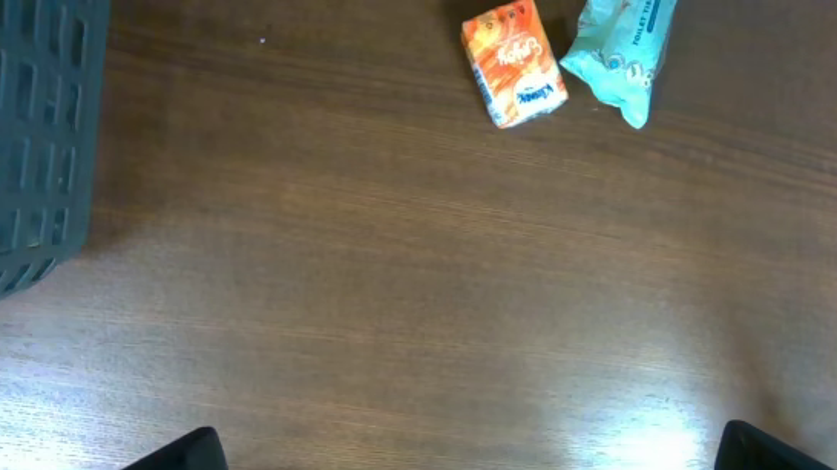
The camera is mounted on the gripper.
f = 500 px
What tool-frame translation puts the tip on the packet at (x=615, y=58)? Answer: Right by 9.5 centimeters, up by 5.7 centimeters and forward by 29.6 centimeters
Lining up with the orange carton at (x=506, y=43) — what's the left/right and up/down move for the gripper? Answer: Right by 2.2 centimeters and up by 6.6 centimeters
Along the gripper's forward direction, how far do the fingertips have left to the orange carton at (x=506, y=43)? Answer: 30.5 centimeters
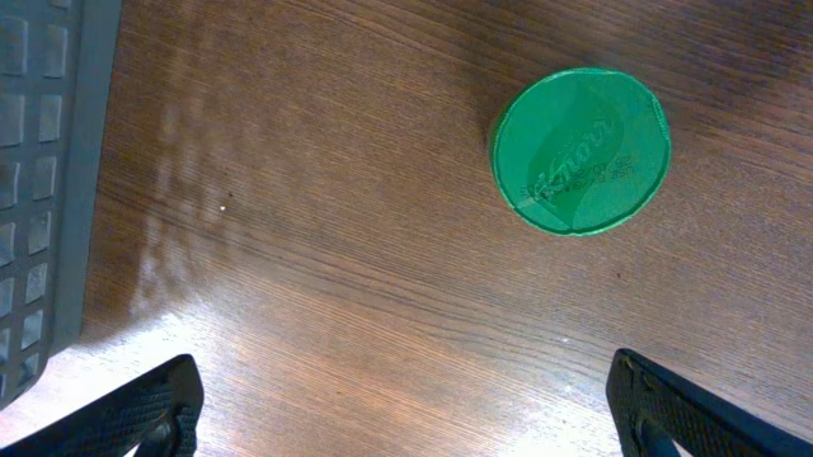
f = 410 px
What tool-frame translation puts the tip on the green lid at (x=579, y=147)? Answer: Right by 6.7 centimeters, up by 3.1 centimeters and forward by 8.5 centimeters
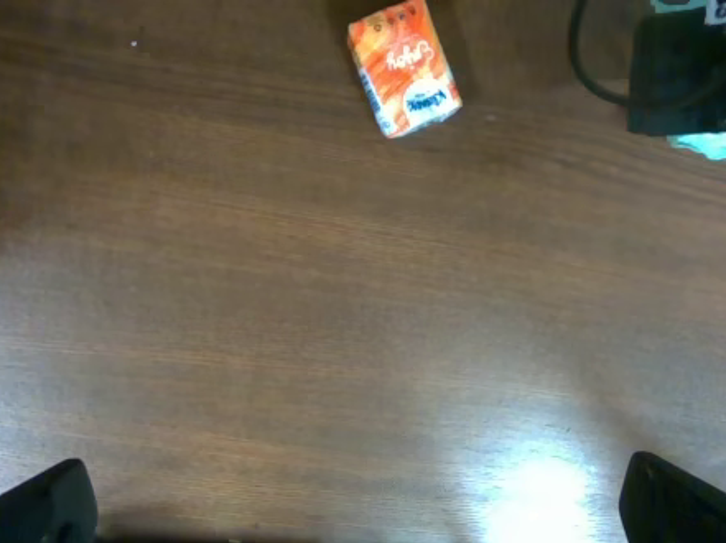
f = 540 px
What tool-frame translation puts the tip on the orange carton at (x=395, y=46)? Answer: Right by 2.2 centimeters, up by 6.6 centimeters and forward by 30.5 centimeters
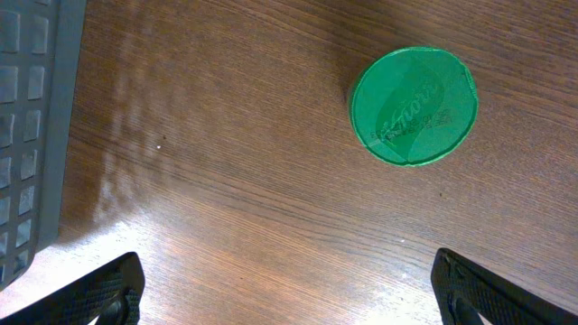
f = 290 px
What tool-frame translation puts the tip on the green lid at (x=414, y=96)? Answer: Right by 6.7 centimeters, up by 3.6 centimeters and forward by 8.6 centimeters
